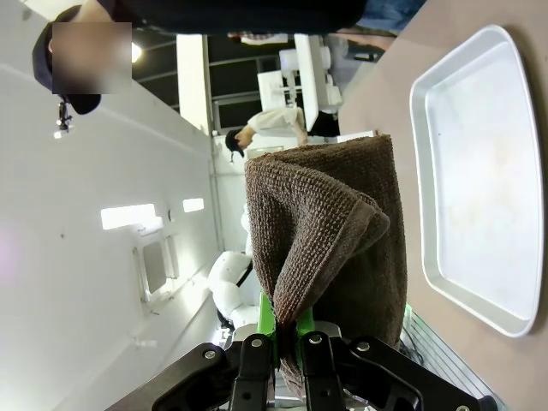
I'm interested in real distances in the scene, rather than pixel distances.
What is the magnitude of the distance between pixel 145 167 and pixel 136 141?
317mm

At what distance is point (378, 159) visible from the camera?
13.6 centimetres

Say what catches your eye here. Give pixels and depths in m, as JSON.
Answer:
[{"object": "folded brown cloth", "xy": [330, 248], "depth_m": 0.108}]

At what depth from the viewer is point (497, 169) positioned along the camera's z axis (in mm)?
319

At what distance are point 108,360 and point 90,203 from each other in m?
1.271

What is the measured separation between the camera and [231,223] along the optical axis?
238.65 inches

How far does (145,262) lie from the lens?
3071 millimetres

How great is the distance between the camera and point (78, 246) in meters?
2.000

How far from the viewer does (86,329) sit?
6.210 ft

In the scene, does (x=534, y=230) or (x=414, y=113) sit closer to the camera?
(x=534, y=230)

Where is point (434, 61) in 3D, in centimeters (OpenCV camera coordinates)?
(26.0, -24.5, 42.1)

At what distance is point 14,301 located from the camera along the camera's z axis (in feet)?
4.137

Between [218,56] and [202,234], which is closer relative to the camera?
[202,234]

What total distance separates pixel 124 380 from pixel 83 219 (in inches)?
55.08

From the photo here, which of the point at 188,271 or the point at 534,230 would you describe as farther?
the point at 188,271

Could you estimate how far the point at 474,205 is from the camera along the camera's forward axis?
38.0 cm

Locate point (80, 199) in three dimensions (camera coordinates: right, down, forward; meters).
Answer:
(-1.486, -0.092, 2.089)

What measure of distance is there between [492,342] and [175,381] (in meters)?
0.439
